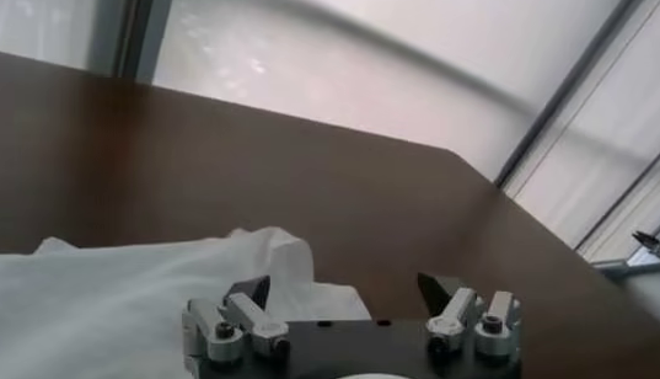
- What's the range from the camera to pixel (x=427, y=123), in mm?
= 1048
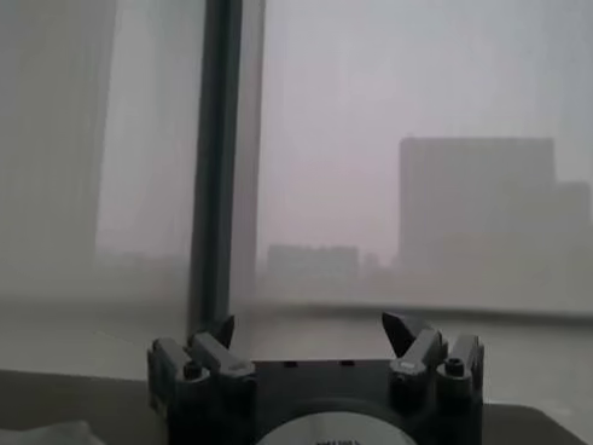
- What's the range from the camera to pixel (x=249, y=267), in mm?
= 999
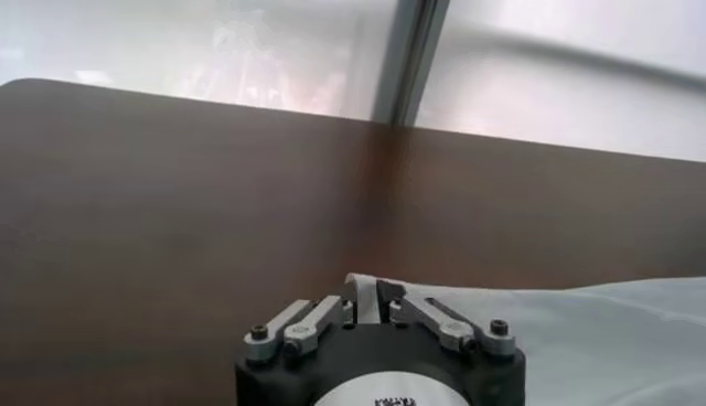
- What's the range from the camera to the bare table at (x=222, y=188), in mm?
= 341
